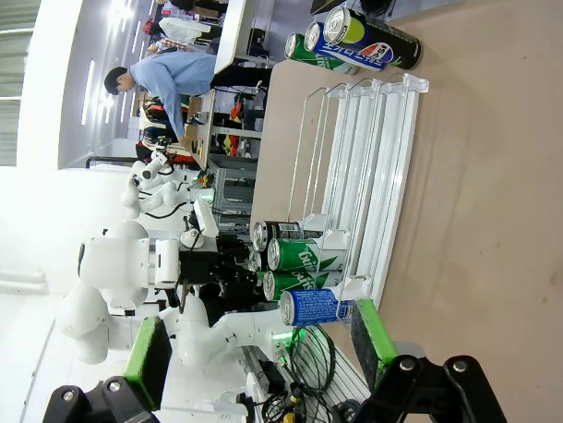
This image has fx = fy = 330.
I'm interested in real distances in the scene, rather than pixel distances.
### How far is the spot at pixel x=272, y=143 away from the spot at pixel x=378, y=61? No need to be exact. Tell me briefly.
Approximately 23 inches.

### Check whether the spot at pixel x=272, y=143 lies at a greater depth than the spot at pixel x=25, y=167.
Nope

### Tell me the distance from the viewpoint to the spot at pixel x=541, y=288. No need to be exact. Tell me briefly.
Depth: 10 inches.

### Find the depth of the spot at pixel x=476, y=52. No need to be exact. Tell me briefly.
Maybe 13 inches.

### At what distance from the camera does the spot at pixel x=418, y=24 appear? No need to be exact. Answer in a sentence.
That's 17 inches.

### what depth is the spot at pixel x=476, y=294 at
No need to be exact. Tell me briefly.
13 inches or so.

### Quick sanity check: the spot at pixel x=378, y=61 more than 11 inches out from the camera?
Yep

